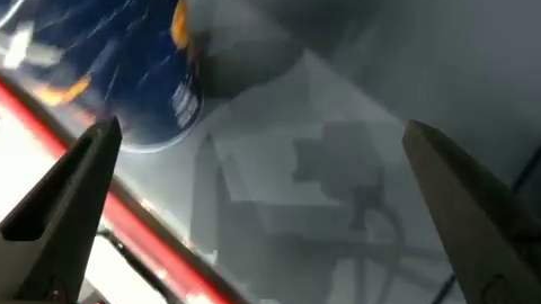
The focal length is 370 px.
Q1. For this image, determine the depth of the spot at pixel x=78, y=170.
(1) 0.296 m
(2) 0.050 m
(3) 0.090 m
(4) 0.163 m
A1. (3) 0.090 m

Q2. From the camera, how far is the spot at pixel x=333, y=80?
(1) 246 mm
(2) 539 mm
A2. (1) 246 mm

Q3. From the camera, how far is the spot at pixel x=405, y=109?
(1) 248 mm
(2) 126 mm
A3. (1) 248 mm

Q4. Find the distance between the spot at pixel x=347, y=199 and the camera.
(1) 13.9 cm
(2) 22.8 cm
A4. (2) 22.8 cm

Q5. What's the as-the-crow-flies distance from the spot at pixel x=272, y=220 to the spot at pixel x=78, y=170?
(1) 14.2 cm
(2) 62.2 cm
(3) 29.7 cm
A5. (1) 14.2 cm

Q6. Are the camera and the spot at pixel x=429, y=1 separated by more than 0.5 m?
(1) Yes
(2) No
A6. (2) No

